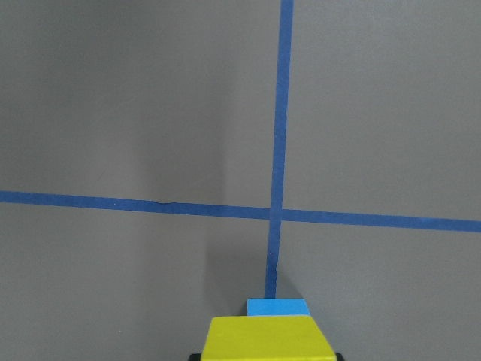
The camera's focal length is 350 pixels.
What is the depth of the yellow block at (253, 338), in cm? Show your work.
Actual span ~ 5.1 cm
Endpoints: (207, 338), (325, 338)
Apparent span = 325 - 207 = 118 px
Distance = focal length * actual span / apparent span = 350 * 5.1 / 118 = 15.1 cm
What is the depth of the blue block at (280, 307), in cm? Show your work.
Actual span ~ 5.0 cm
Endpoints: (246, 307), (307, 307)
Apparent span = 307 - 246 = 61 px
Distance = focal length * actual span / apparent span = 350 * 5.0 / 61 = 28.7 cm
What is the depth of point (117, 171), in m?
0.295
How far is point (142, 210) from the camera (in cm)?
29.8
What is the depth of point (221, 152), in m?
0.291
